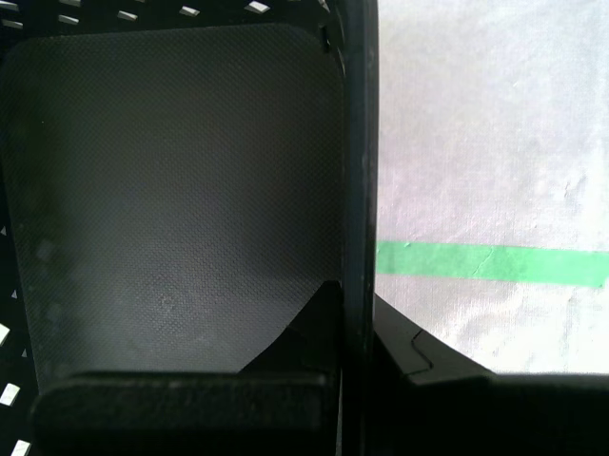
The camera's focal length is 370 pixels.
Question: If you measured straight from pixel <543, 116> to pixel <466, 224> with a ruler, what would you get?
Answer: 2.8 inches

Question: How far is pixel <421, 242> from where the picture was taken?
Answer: 8.2 inches

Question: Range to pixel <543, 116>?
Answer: 7.7 inches

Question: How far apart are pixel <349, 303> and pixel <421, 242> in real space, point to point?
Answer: 5.8 inches

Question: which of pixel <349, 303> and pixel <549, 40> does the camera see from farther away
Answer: Pixel <549, 40>

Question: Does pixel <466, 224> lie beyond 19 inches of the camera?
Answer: No

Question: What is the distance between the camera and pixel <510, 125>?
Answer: 7.8 inches

